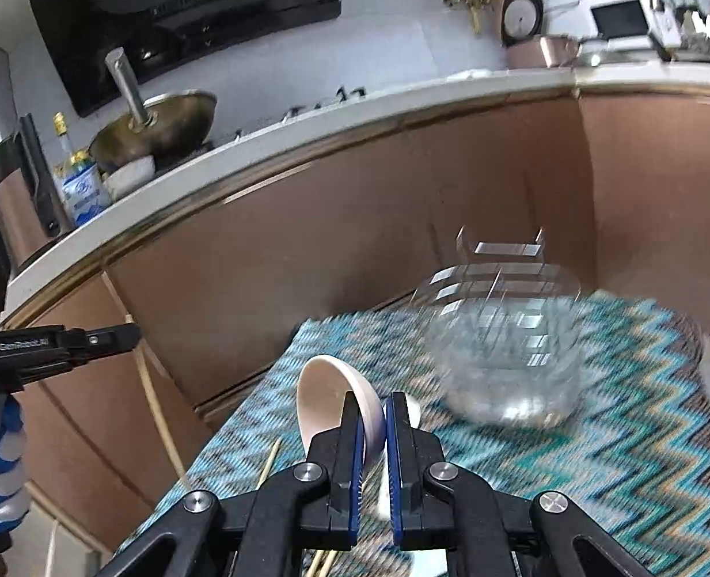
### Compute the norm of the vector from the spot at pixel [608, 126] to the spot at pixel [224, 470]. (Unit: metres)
Estimated: 1.120m.

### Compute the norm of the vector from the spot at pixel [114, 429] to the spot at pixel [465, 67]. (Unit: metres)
Estimated: 1.622m.

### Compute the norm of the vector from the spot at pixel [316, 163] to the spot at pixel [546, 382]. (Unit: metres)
Estimated: 0.477m.

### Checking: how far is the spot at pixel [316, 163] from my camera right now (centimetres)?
56.6cm or so.

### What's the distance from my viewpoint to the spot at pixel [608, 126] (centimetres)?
Roughly 70.3cm.

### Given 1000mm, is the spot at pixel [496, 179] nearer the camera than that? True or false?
true

